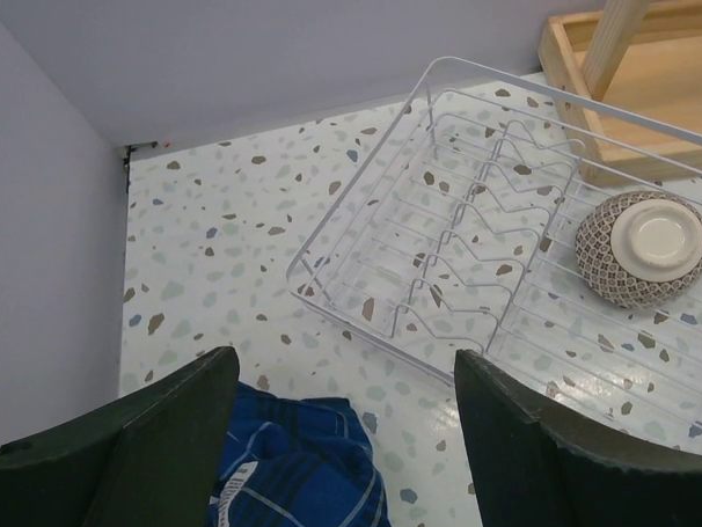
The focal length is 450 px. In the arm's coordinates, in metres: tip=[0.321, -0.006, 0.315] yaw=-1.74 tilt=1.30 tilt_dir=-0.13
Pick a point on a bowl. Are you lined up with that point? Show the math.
Bowl: at (644, 242)
Going straight down, the gripper lands at: (395, 450)
Error right in the image ≈ 0.225 m
Error up in the image ≈ 0.159 m
Image right, in the arm's axes = (cos(yaw), sin(yaw)) = (cos(-1.74), sin(-1.74)) = (-0.168, -0.986)
Image up, in the arm's axes = (-sin(yaw), cos(yaw)) = (0.986, -0.168)
Move = error right * image right + error up * image up = 0.225 * (-0.168, -0.986) + 0.159 * (0.986, -0.168) = (0.119, -0.249) m
Target = tip + move = (0.321, -0.006) + (0.119, -0.249) = (0.440, -0.255) m
Length of the move = sqrt(0.119^2 + (-0.249)^2) = 0.276 m
Lined up (within 0.02 m)? 0.276 >= 0.02, so no
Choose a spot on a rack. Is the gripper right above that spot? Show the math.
Rack: at (440, 254)
Going straight down, the gripper lands at: (395, 450)
Error right in the image ≈ 0.056 m
Error up in the image ≈ 0.206 m
Image right, in the arm's axes = (cos(yaw), sin(yaw)) = (cos(-1.74), sin(-1.74)) = (-0.168, -0.986)
Image up, in the arm's axes = (-sin(yaw), cos(yaw)) = (0.986, -0.168)
Move = error right * image right + error up * image up = 0.056 * (-0.168, -0.986) + 0.206 * (0.986, -0.168) = (0.194, -0.090) m
Target = tip + move = (0.321, -0.006) + (0.194, -0.090) = (0.515, -0.096) m
Length of the move = sqrt(0.194^2 + (-0.090)^2) = 0.214 m
Lined up (within 0.02 m)? 0.214 >= 0.02, so no
